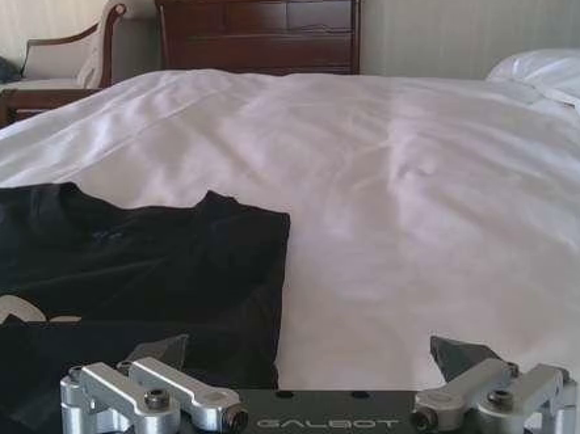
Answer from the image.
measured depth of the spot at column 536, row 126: 80.8 cm
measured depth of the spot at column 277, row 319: 34.3 cm
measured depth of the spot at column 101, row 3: 347.5 cm
